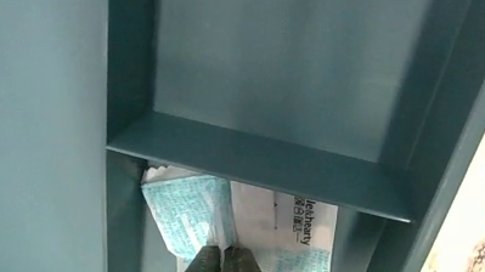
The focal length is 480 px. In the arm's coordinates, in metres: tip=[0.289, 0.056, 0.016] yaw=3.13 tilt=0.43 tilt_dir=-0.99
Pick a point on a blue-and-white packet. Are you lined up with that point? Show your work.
Blue-and-white packet: at (269, 250)
Spot straight below the gripper: (227, 249)
Gap right in the image: about 0.015 m
Gap up in the image: about 0.007 m
Image right, in the arm's axes = (cos(yaw), sin(yaw)) = (cos(3.13), sin(3.13)) = (-1.000, 0.012)
Image up, in the arm's axes = (-sin(yaw), cos(yaw)) = (-0.012, -1.000)
Move = gap right * image right + gap up * image up = 0.015 * (-1.000, 0.012) + 0.007 * (-0.012, -1.000) = (-0.015, -0.007) m
Target = tip + move = (0.289, 0.056) + (-0.015, -0.007) = (0.274, 0.049) m
Distance to move = sqrt((-0.015)^2 + (-0.007)^2) = 0.017 m
Lined up (within 0.02 m)? 0.017 < 0.02, so yes
